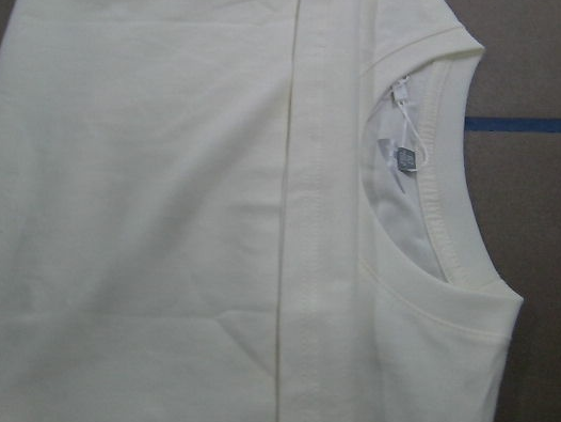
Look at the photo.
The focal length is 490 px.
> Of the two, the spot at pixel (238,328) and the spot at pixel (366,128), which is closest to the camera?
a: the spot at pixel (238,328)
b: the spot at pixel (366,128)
a
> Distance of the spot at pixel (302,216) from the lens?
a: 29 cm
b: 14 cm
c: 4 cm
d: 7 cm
a
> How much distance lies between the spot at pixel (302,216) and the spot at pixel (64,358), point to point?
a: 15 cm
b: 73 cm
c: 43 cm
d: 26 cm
a
